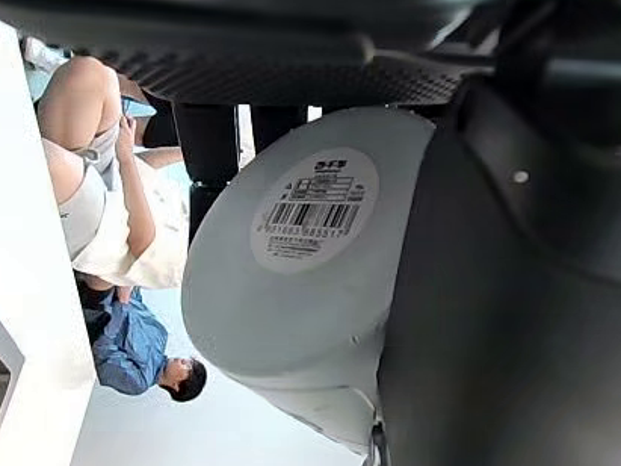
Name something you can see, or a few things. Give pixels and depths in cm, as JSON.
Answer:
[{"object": "white tapered cup", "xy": [304, 242], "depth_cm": 9.0}]

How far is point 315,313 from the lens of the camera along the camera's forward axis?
0.08 metres

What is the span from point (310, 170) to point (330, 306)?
3.4cm

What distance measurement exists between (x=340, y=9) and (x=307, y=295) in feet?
0.17

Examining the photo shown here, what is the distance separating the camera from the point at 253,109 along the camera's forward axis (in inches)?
4.69

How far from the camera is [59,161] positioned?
1.02 meters

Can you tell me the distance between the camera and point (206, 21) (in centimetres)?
5.1

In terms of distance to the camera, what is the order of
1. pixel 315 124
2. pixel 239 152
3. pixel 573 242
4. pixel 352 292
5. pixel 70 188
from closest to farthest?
1. pixel 573 242
2. pixel 352 292
3. pixel 315 124
4. pixel 239 152
5. pixel 70 188

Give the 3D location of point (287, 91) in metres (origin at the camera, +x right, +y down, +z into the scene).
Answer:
(-0.005, -0.030, 0.097)

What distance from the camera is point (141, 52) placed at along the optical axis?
0.06 meters

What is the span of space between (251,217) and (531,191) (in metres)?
0.07

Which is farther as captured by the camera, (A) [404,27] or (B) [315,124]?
(B) [315,124]

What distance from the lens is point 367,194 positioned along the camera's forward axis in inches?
3.45

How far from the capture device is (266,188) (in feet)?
0.34

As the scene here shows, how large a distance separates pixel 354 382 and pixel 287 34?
5.5 cm

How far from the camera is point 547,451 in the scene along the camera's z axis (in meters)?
0.05

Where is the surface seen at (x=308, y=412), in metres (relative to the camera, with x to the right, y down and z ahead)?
(0.000, 0.034, 0.086)

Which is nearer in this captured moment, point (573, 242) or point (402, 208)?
point (573, 242)
